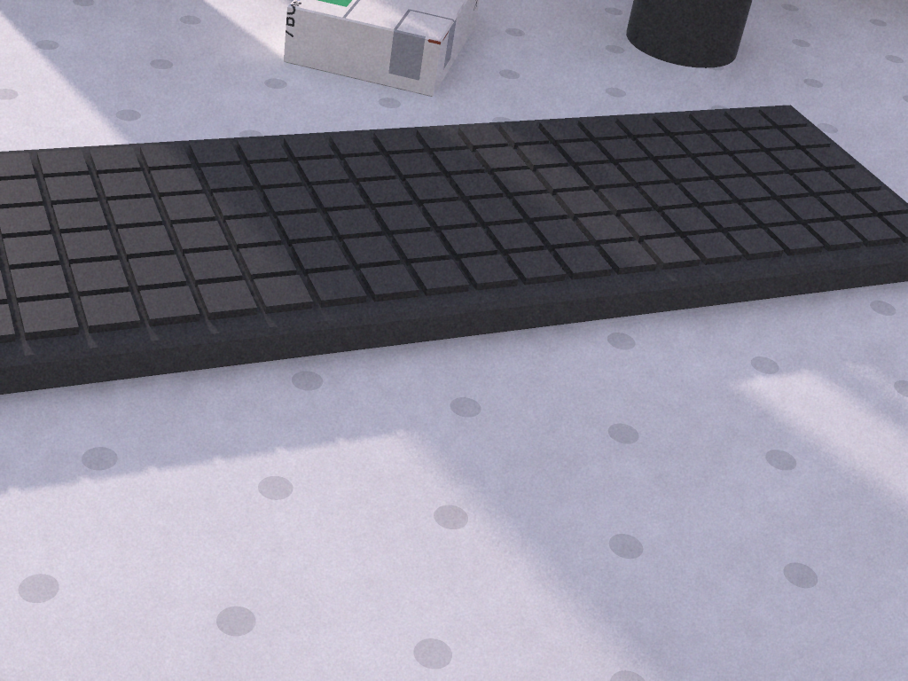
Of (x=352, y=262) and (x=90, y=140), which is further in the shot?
(x=90, y=140)

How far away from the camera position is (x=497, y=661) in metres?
0.352

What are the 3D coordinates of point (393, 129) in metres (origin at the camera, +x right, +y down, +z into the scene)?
(-0.025, -0.088, 0.556)

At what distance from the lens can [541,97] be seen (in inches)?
24.93

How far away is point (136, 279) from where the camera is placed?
1.439ft

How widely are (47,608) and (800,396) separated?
0.263 meters

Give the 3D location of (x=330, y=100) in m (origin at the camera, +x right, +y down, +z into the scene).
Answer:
(-0.056, -0.108, 0.600)

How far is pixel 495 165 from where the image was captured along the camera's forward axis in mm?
537

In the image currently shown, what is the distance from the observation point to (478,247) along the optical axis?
0.485m

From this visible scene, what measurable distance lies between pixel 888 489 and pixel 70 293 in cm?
27.4

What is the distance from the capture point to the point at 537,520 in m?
0.398

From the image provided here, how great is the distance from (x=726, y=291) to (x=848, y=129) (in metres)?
0.196

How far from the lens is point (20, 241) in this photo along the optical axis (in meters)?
0.447

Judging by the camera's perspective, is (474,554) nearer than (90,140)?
Yes

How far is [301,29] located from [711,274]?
234mm

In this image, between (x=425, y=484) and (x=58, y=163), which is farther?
(x=58, y=163)

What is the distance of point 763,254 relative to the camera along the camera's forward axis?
1.680 feet
